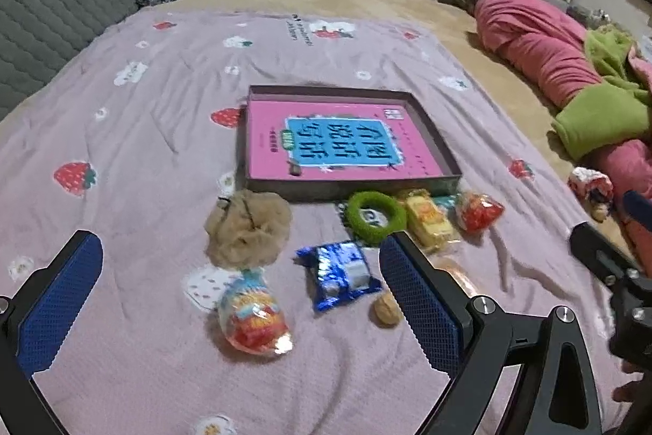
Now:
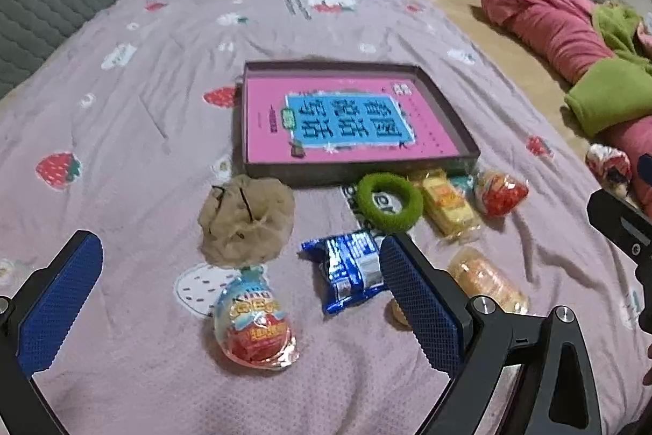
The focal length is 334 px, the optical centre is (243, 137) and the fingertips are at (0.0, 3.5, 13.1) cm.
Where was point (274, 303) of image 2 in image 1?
[272, 298]
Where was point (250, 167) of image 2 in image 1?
[252, 182]
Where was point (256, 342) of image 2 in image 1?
[255, 330]
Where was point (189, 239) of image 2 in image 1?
[196, 243]
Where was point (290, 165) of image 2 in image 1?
[288, 181]
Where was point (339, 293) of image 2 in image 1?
[327, 293]
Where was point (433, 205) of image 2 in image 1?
[415, 220]
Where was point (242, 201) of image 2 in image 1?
[245, 211]
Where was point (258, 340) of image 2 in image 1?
[257, 328]
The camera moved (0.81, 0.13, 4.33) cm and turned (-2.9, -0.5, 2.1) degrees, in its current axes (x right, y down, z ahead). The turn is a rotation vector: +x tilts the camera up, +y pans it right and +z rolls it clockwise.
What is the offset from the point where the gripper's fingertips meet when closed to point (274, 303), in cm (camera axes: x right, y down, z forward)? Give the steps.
Same point in image 1: (272, 298)
Lens distortion: large, but it mostly cancels out here
Corrected for the turn = (272, 298) rotated by (2.9, 0.5, -2.1) degrees = (280, 277)
Parallax in y = 277 - 303 = -26 px
Pixels from centre = 277 - 137 = 140 px
Depth = (focal length · move down - pixels from centre · move ahead) / parallax = (334 · 0.13 - 140 · 4.33) / (-26) = (43.42 - 606.2) / (-26) = -562.78 / (-26) = 21.6 cm
Right of the camera ≈ 2.2 cm
Down from the camera ≈ 11.7 cm
From the fingertips = (right, down, depth) - fingertips = (2.2, 11.7, 21.6) - (0.0, 3.5, 13.1) = (2.2, 8.2, 8.5) cm
Is that point where the fingertips would close? no
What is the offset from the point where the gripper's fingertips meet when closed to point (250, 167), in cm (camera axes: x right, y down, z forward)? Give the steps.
Same point in image 1: (252, 182)
Lens distortion: small
Corrected for the turn = (252, 182) rotated by (2.9, 0.5, -2.1) degrees = (256, 164)
Parallax in x = 256 - 250 = 6 px, too small to triangulate
Depth by eye ≈ 35.1 cm
Right of the camera = (x - centre x) · depth / focal length = (250 - 243) · 35.1 / 334 = 0.7 cm
Down from the camera = (y - centre y) · depth / focal length = (167 - 137) · 35.1 / 334 = 3.2 cm
From the fingertips = (right, down, depth) - fingertips = (0.7, 3.2, 35.1) - (0.0, 3.5, 13.1) = (0.7, -0.3, 22.0) cm
Is that point where the fingertips would close? no
